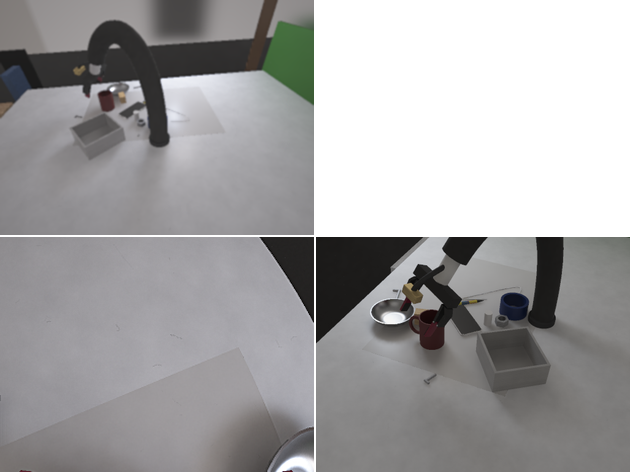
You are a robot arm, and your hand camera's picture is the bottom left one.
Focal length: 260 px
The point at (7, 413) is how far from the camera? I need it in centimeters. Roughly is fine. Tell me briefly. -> Seen from the camera, the point at (7, 413) lies at a depth of 18cm.
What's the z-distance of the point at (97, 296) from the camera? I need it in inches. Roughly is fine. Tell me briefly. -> The distance between the lens and the point at (97, 296) is 9in.
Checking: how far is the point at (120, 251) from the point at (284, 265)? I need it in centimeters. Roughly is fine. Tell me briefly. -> The distance of the point at (120, 251) from the point at (284, 265) is about 187cm.
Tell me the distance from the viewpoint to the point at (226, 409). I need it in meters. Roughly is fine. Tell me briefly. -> Seen from the camera, the point at (226, 409) lies at a depth of 0.23m.
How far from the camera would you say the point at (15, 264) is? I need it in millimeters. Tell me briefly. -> The distance from the camera to the point at (15, 264) is 225mm.
